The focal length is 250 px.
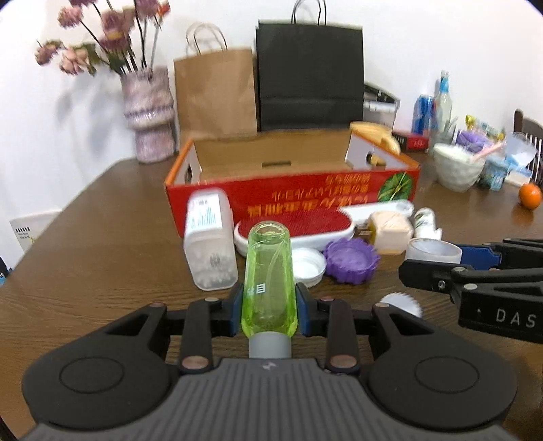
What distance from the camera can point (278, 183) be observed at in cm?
27.8

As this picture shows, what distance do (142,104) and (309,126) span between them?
40.3cm

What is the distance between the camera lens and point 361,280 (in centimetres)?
21.9

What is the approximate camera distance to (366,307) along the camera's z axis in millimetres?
203

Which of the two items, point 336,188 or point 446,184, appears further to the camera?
point 446,184

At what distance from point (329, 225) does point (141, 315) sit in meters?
0.217

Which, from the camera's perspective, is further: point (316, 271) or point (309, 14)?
point (309, 14)

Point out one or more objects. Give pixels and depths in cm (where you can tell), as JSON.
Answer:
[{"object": "brown paper bag", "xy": [217, 91], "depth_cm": 54.9}, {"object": "clear green bottle", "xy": [267, 281]}, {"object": "clear plastic container", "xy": [210, 244]}, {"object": "open red cardboard box", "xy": [291, 196], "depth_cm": 29.0}, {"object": "black bag", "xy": [311, 74], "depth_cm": 50.8}, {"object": "orange", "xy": [529, 195]}]

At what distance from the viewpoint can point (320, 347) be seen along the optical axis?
6.78 inches

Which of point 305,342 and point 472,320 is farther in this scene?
point 305,342

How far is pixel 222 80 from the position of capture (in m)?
0.538

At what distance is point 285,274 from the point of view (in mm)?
143

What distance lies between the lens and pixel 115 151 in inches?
25.89

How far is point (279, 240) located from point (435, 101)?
0.809m

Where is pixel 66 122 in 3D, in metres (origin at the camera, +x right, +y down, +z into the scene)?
(-0.665, -0.337, 0.575)

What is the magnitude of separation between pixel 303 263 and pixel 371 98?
0.529 metres

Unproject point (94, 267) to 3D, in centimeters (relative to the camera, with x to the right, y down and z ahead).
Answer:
(-21.6, 5.1, 25.4)

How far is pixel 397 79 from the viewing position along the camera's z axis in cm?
61.2
